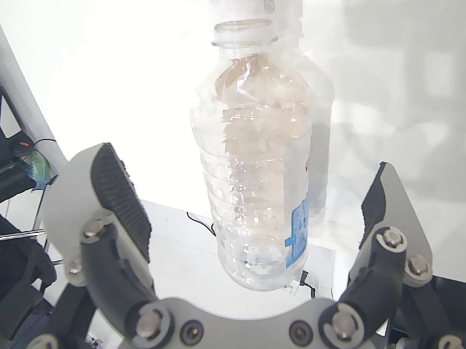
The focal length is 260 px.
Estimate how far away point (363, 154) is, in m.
0.162
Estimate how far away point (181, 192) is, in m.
0.258
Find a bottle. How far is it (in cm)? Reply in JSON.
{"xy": [250, 116], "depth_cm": 17.6}
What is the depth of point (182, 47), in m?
0.171
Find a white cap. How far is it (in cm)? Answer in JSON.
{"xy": [240, 4], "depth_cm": 14.3}
